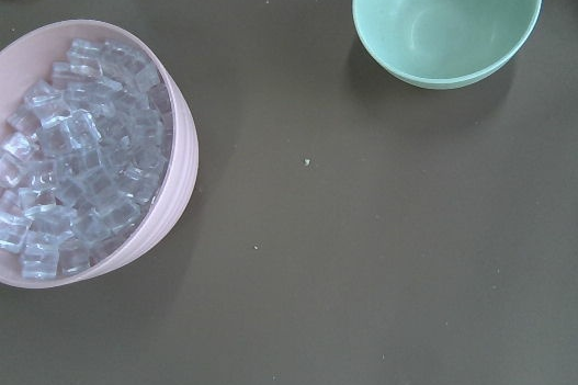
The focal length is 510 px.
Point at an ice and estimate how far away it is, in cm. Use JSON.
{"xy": [13, 225], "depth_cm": 39.6}
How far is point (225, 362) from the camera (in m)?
0.404
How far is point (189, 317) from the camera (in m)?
0.418
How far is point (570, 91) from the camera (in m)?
0.392
